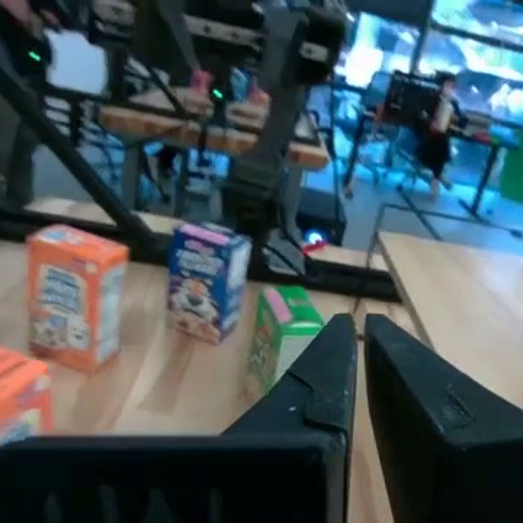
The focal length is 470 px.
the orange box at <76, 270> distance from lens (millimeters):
410
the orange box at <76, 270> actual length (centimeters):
12.9
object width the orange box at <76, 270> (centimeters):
8.0
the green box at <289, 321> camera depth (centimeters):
37.3
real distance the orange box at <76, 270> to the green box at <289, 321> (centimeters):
19.7
